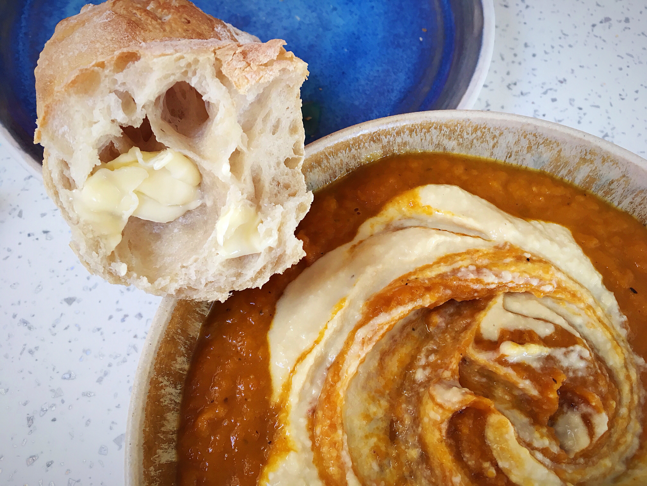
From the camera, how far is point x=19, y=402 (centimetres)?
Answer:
Point x=19, y=402 sits about 20.4 centimetres away.
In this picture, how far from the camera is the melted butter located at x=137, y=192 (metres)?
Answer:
Looks like 0.137 metres.
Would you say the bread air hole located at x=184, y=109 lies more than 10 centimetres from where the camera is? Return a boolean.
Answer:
True
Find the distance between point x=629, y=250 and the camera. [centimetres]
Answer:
Somewhere near 19.0 centimetres.
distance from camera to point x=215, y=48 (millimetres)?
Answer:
Roughly 131 millimetres from the viewpoint.
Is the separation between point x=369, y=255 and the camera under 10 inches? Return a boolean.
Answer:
True
